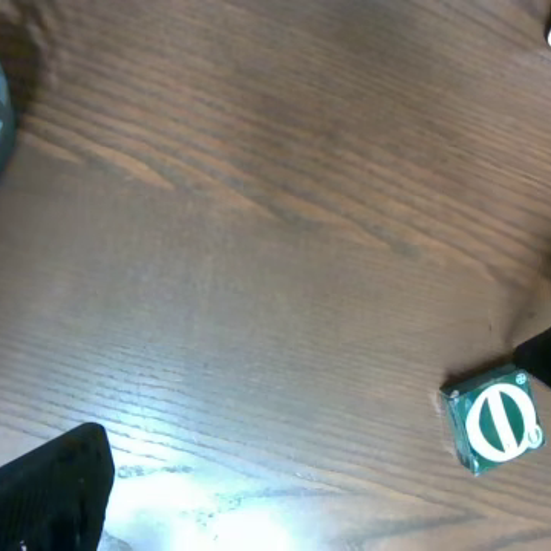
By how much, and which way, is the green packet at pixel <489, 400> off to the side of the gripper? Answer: Right by 10.4 centimeters.
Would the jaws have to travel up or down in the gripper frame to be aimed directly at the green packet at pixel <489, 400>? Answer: Down.
